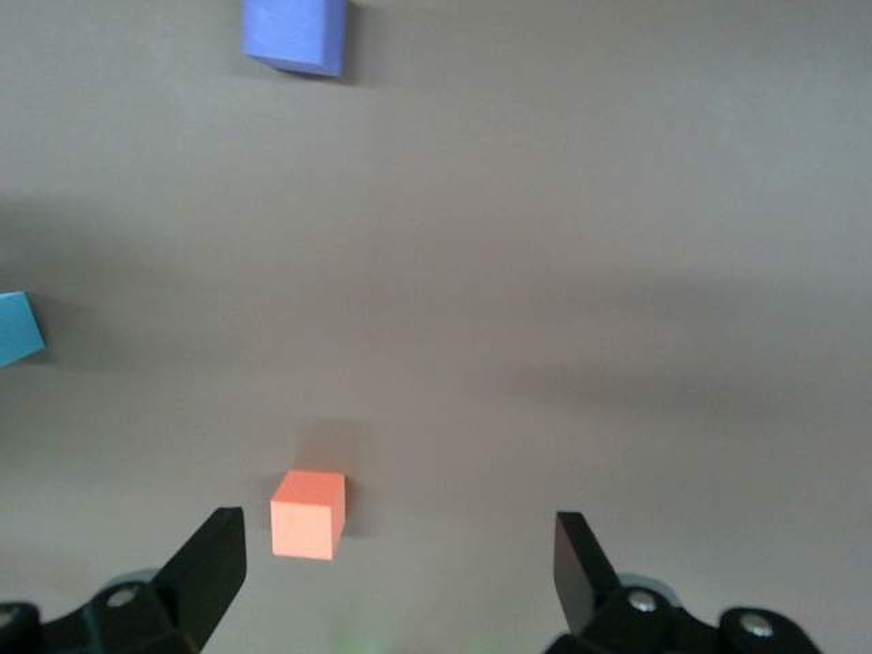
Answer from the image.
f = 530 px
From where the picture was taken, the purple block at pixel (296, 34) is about 15.2 inches away.
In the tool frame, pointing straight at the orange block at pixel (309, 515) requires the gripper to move down.
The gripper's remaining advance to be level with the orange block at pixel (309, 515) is 13.2 inches.
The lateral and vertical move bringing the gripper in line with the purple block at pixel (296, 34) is 3.6 inches left and 9.8 inches up.
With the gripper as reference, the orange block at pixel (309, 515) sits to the left.
